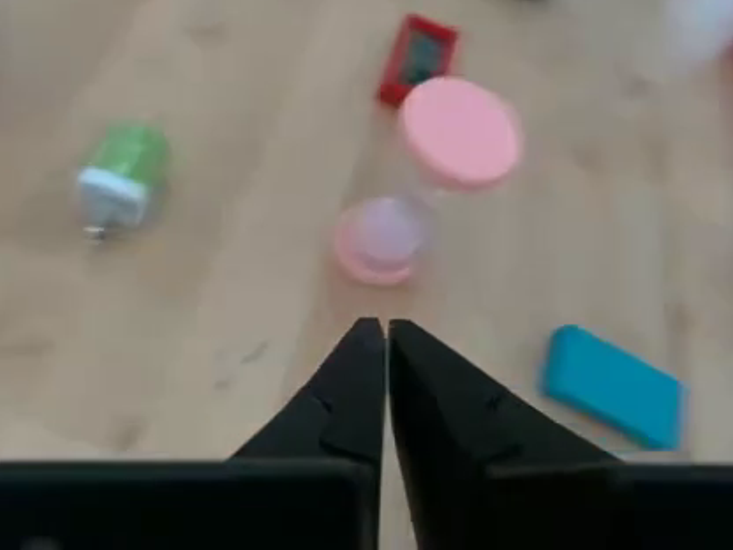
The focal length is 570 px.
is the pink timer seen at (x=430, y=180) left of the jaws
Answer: No
